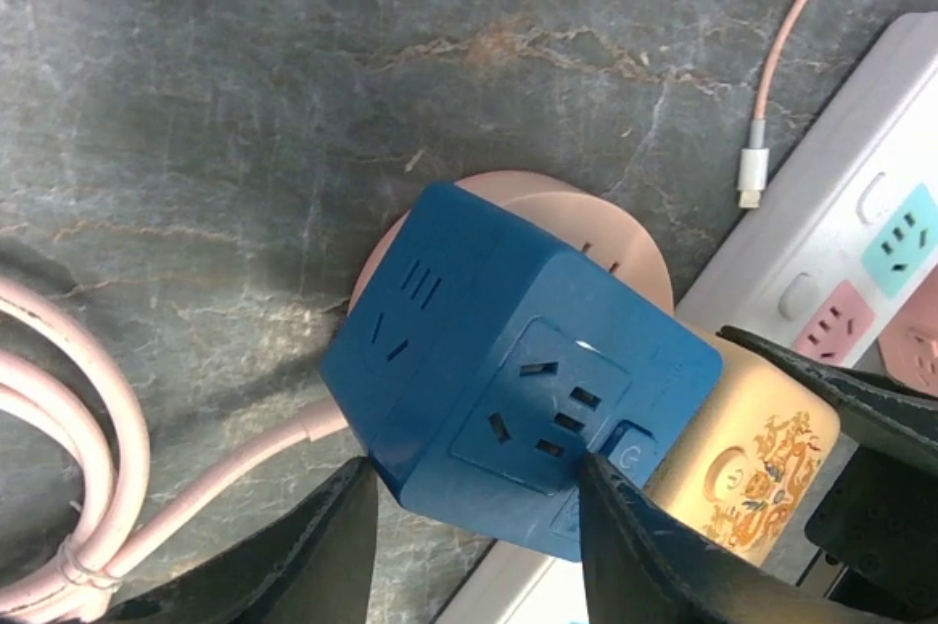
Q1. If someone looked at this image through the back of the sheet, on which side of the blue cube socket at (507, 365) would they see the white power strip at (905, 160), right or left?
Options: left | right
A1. left

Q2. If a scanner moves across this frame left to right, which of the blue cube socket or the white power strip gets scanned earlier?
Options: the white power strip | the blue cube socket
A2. the blue cube socket

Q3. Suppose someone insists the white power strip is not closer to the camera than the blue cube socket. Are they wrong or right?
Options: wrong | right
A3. right

